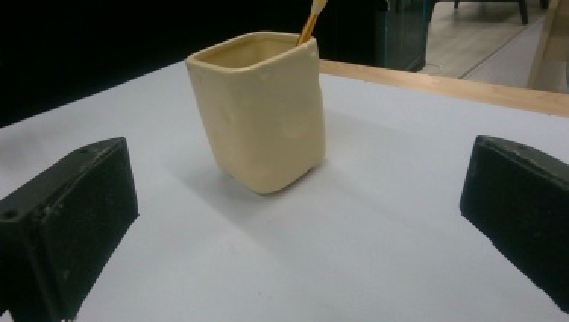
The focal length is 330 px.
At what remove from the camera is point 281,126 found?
0.244 metres

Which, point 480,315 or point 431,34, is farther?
point 431,34

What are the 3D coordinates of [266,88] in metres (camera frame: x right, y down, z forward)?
(-0.012, -0.049, 0.223)

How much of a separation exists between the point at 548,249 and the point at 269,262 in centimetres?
17.7

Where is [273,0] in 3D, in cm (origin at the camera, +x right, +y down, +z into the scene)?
(-5.3, -78.2, 159.3)

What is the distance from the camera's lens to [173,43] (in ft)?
4.285

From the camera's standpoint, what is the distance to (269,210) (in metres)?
0.263

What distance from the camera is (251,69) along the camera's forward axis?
0.694 feet

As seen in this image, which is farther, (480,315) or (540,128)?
(540,128)

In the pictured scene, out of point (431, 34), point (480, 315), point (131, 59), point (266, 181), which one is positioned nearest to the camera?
point (480, 315)

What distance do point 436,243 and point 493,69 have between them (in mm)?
2398

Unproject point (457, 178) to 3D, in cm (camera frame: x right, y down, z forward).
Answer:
(13.5, 1.4, 26.1)

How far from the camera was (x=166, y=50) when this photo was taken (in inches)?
50.91

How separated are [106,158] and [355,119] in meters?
0.315

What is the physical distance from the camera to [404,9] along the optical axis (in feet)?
6.126

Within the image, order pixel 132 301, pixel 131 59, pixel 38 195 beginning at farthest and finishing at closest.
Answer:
pixel 131 59
pixel 132 301
pixel 38 195

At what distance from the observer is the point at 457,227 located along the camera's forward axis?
221 mm

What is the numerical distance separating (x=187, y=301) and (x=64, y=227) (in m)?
0.161

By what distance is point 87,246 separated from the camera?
7.0 centimetres

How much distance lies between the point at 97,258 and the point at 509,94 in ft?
1.498

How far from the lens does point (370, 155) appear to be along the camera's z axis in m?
0.305

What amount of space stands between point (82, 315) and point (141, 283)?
0.039 meters

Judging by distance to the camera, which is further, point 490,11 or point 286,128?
point 490,11
